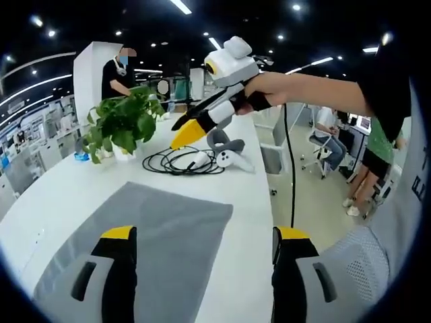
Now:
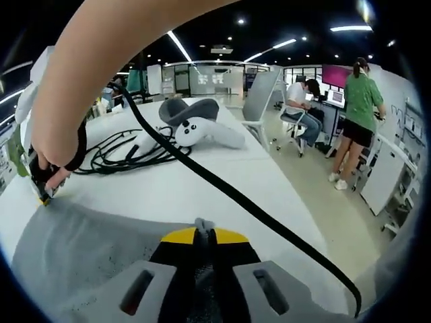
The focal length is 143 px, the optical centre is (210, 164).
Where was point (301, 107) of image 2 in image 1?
[328, 131]
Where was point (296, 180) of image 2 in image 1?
[312, 199]
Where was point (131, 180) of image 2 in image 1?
[191, 181]
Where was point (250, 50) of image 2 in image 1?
[291, 63]
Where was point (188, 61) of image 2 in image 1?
hidden
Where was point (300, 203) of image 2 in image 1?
[268, 206]
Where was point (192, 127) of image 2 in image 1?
[226, 157]
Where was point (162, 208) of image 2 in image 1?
[207, 196]
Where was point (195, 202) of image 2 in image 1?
[222, 196]
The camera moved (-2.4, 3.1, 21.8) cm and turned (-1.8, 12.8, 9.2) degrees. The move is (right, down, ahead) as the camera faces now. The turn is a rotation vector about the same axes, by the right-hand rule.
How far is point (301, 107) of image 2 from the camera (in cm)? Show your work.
Same point in image 1: (328, 131)
Lens distortion: too large to triangulate
Depth by eye ≈ 155.8 cm
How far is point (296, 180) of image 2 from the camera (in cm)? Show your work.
Same point in image 1: (312, 199)
Lens distortion: too large to triangulate
Depth by eye ≈ 142.9 cm
